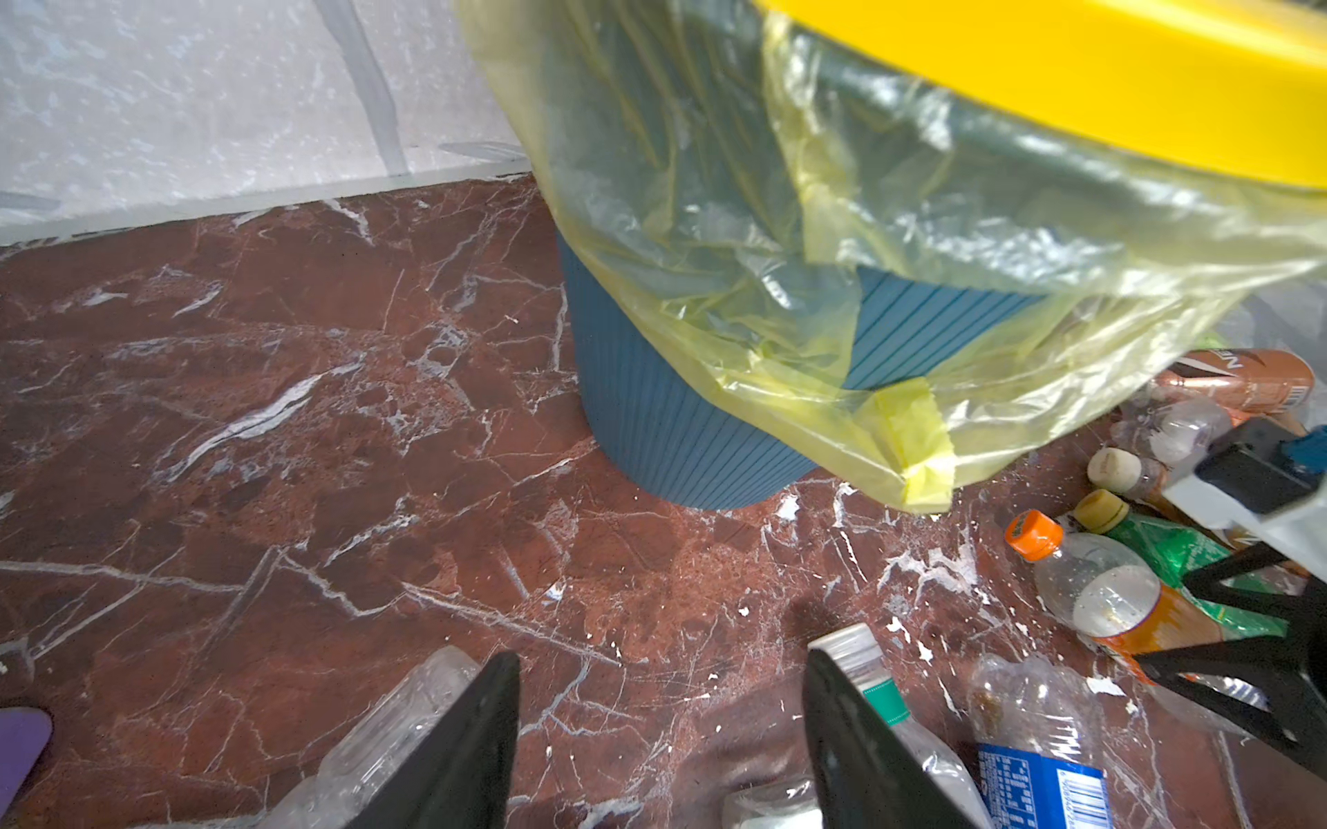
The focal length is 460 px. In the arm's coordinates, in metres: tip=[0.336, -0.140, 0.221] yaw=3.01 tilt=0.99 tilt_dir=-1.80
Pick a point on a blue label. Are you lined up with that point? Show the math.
Blue label: pixel (1043, 792)
Spot straight below the gripper: (607, 687)
Gap right in the image ≈ 0.229 m
Gap up in the image ≈ -0.046 m
Image right, in the arm's axes = (cos(yaw), sin(yaw)) = (cos(3.01), sin(3.01)) = (-0.991, 0.131)
Image up, in the arm's axes = (-sin(yaw), cos(yaw)) = (-0.131, -0.991)
Move = gap right × image right + gap up × image up = 0.229 × (-0.991, 0.131) + (-0.046) × (-0.131, -0.991) = (-0.221, 0.076) m
New position = tip + move = (0.336, -0.140) + (-0.221, 0.076) = (0.115, -0.064) m
Length of the move = √((-0.221)² + 0.076²) = 0.234 m
Lined up (within 0.02 m)? 0.234 ≥ 0.02, so no
